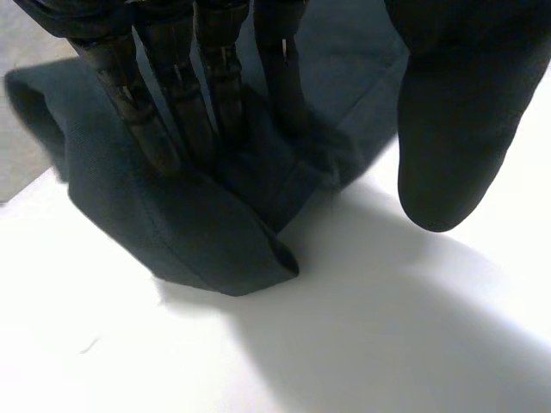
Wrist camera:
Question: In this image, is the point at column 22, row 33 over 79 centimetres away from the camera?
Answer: No

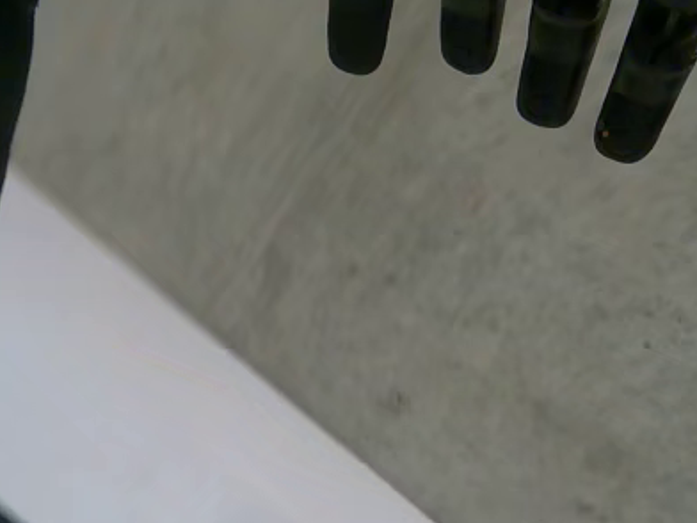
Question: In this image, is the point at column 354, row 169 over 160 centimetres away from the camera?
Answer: No

